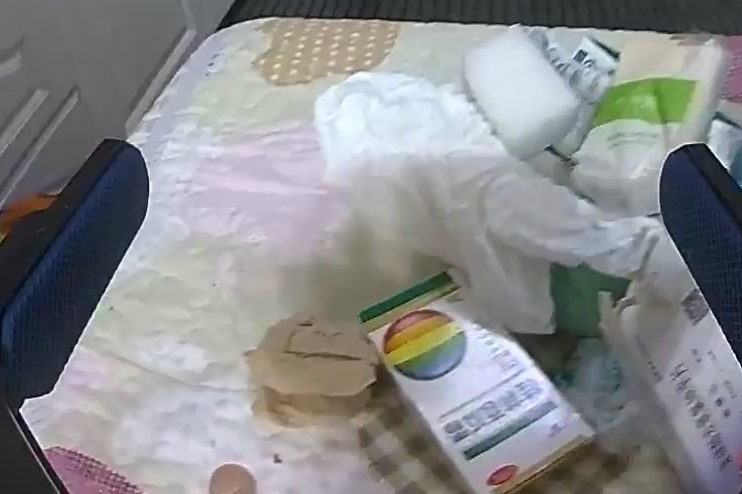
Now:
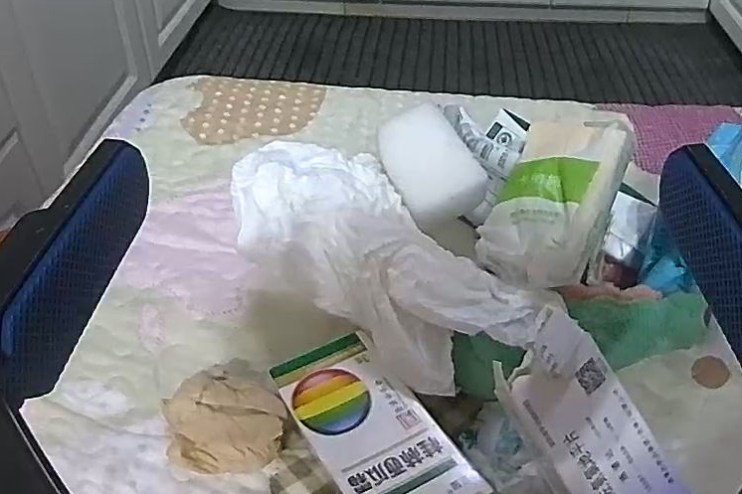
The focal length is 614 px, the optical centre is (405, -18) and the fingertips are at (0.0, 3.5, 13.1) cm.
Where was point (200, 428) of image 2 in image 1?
[286, 379]
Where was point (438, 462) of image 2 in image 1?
[537, 405]
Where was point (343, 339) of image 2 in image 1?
[435, 278]
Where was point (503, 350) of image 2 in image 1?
[606, 281]
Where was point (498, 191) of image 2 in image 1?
[589, 118]
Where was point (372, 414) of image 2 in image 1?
[467, 357]
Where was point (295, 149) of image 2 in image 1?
[380, 79]
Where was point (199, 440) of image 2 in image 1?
[285, 392]
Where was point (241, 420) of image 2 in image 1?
[330, 368]
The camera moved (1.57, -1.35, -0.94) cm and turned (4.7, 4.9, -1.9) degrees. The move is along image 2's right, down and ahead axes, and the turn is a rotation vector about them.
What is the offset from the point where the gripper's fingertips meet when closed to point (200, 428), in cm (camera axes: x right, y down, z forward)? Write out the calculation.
Match in image 1: (286, 379)
Lens distortion: too large to triangulate
Depth ≈ 18.6 cm
Right of the camera ≈ -8.1 cm
Down from the camera ≈ 17.7 cm
Offset = (right, down, depth) - fingertips = (-8.1, 17.7, 18.6) - (0.0, 3.5, 13.1) = (-8.1, 14.2, 5.5) cm
Would the fingertips close on that exact spot? no
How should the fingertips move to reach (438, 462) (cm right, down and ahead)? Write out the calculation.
Match in image 1: (537, 405)
Lens distortion: too large to triangulate
Depth ≈ 18.5 cm
Right of the camera ≈ 1.3 cm
Down from the camera ≈ 18.7 cm
Offset = (right, down, depth) - fingertips = (1.3, 18.7, 18.5) - (0.0, 3.5, 13.1) = (1.3, 15.2, 5.4) cm
Would the fingertips close on that exact spot? no
